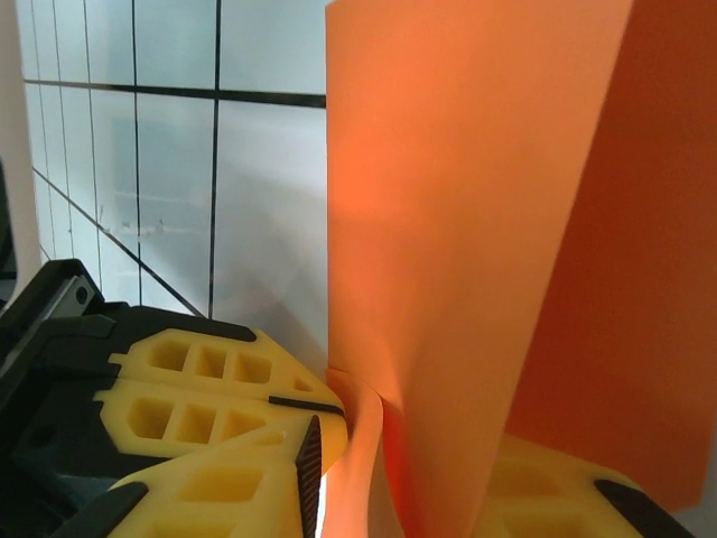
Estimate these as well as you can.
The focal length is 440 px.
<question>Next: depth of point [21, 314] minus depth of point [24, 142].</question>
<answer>around -422 mm</answer>
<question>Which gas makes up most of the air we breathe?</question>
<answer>Nitrogen</answer>
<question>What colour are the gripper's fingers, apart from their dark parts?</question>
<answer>They are yellow.</answer>
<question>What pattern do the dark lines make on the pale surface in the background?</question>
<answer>A tile-like grid</answer>
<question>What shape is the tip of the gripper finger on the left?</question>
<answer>Tapered with a rounded end</answer>
